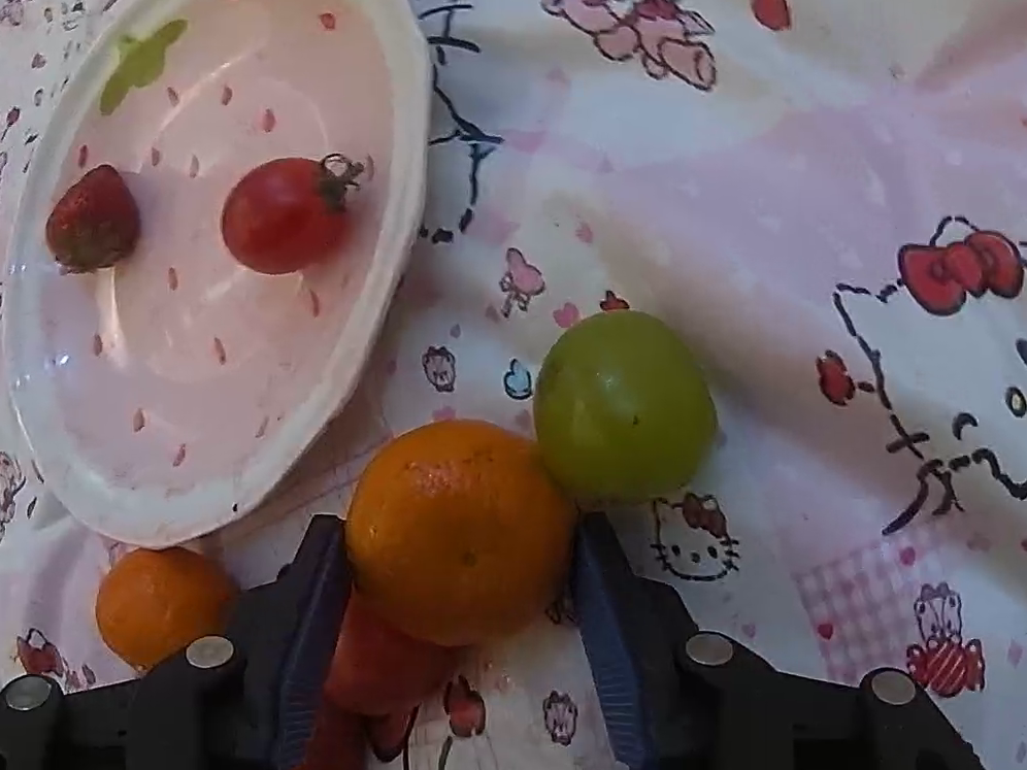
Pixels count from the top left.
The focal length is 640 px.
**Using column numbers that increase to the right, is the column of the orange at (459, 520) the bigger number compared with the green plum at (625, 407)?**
No.

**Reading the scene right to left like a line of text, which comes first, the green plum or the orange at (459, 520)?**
The green plum.

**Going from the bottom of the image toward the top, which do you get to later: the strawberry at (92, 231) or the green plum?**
The strawberry.

